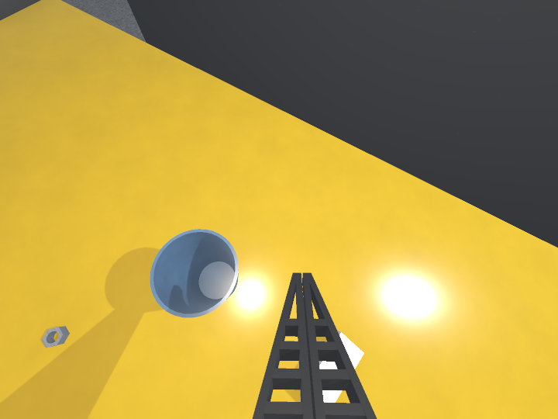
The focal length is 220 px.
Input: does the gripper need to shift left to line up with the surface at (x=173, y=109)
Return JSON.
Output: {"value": true}
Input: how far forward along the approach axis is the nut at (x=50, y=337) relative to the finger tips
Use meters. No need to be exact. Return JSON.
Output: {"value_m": 0.04}
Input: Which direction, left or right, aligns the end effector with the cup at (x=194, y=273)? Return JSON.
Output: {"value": "left"}
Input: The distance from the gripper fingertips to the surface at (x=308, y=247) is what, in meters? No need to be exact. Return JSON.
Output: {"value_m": 0.20}
